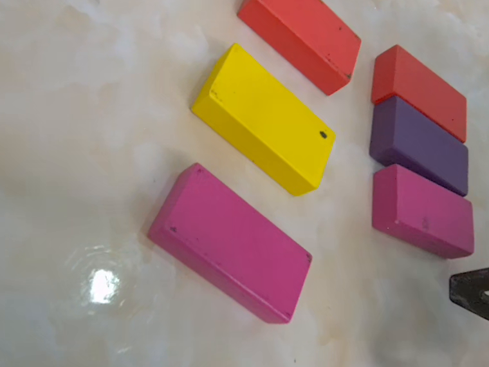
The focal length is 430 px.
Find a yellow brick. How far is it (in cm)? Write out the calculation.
Position in the image: (256, 113)
Edges: (210, 74), (323, 169)
Size in pixels = √((323 - 210)² + (169 - 74)²) = 148 px
Real size ≈ 6.1 cm
Distance = focal length · real size / size in pixels = 430 · 6.1 / 148 = 17.7 cm
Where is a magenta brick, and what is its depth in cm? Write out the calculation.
Position in the image: (208, 229)
Edges: (167, 196), (300, 294)
Size in pixels = √((300 - 167)² + (294 - 196)²) = 165 px
Real size ≈ 6.2 cm
Distance = focal length · real size / size in pixels = 430 · 6.2 / 165 = 16.2 cm
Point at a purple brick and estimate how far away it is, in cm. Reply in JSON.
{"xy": [410, 140], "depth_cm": 21.8}
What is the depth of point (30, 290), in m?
0.134
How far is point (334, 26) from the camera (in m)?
0.209
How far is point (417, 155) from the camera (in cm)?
21.8
